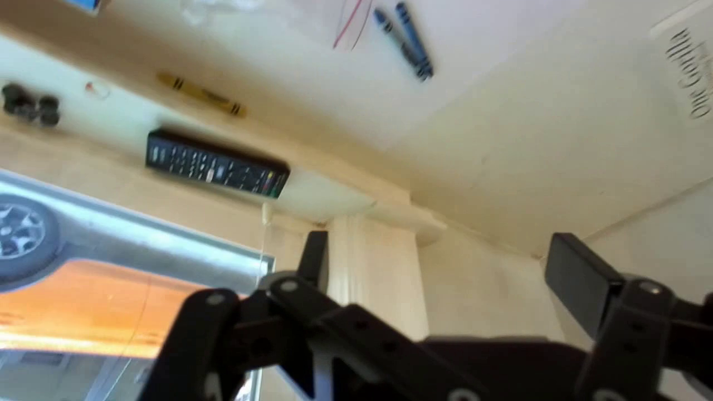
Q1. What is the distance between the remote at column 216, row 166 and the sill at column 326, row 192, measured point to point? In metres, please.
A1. Roughly 0.122 m

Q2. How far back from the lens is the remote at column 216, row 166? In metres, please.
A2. Roughly 0.399 m

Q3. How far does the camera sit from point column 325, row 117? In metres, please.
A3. Roughly 0.456 m

